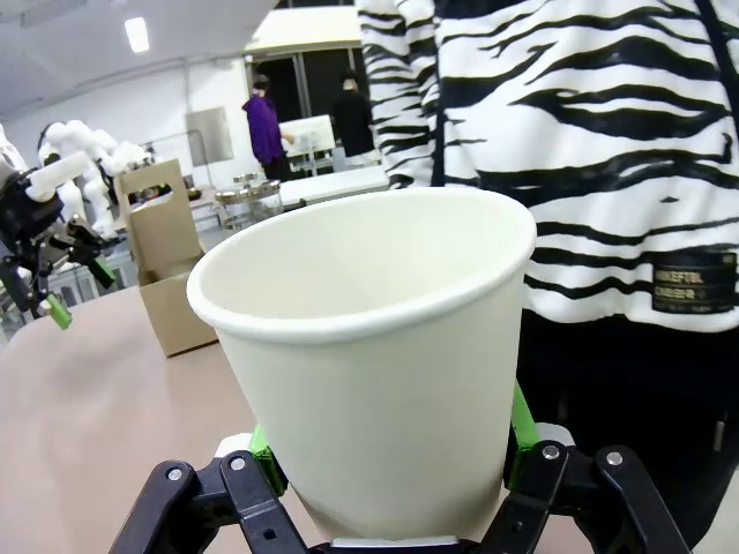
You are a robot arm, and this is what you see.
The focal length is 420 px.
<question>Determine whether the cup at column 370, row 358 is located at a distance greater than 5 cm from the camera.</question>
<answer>Yes.</answer>
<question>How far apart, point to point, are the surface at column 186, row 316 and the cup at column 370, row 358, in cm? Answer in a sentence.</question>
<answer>distance from the surface at column 186, row 316 to the cup at column 370, row 358 is roughly 45.1 cm</answer>
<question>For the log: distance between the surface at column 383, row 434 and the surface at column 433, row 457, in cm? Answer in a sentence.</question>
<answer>The distance from the surface at column 383, row 434 to the surface at column 433, row 457 is 1.5 cm.</answer>
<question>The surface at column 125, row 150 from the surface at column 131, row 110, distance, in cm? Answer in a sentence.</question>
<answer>The actual distance between the surface at column 125, row 150 and the surface at column 131, row 110 is close to 437.2 cm.</answer>
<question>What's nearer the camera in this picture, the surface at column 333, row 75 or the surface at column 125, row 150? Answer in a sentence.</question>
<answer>In the depth comparison of the surface at column 333, row 75 and the surface at column 125, row 150, the closer one is the surface at column 125, row 150.</answer>
